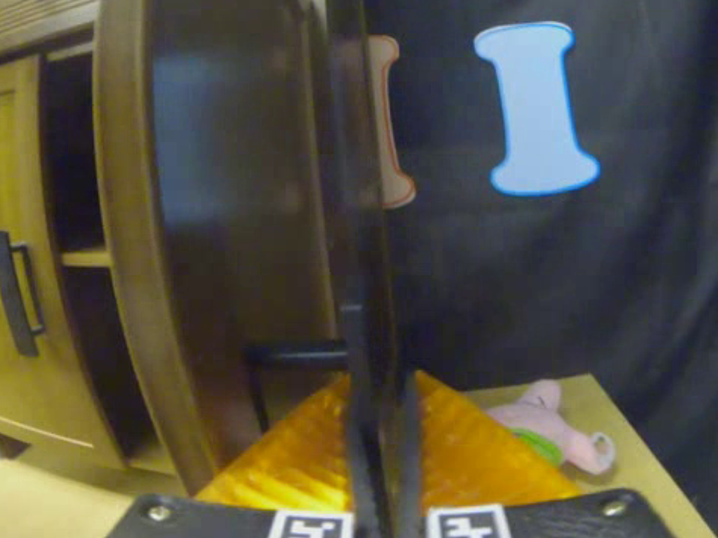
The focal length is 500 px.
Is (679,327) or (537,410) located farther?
(679,327)

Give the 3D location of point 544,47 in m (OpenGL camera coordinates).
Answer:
(0.305, 0.399, -0.669)

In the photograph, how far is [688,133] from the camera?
0.673 metres

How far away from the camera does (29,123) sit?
1.244 ft

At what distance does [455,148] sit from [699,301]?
1.898 ft

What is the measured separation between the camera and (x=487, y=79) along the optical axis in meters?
0.696

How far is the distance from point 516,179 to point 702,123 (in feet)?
1.249

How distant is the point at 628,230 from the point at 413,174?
0.387 meters

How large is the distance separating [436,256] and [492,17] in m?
0.459

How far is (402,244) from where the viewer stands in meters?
0.776

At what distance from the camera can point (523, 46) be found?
0.674m

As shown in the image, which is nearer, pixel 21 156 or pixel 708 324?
pixel 21 156

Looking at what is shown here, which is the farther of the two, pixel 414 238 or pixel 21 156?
pixel 414 238

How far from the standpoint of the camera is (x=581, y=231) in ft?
2.442

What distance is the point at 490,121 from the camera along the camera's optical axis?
28.05 inches

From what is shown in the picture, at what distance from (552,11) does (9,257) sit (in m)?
0.859

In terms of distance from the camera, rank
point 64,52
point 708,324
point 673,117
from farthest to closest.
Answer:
1. point 708,324
2. point 673,117
3. point 64,52

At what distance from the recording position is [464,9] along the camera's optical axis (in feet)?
2.197

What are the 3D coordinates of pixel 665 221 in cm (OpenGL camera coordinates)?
(53.5, 7.1, -72.6)

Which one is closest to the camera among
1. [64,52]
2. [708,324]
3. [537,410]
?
[64,52]

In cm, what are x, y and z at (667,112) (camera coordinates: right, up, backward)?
(53.0, 27.9, -66.7)

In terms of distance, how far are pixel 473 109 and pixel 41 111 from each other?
61.2 centimetres

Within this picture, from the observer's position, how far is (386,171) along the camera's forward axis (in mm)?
743
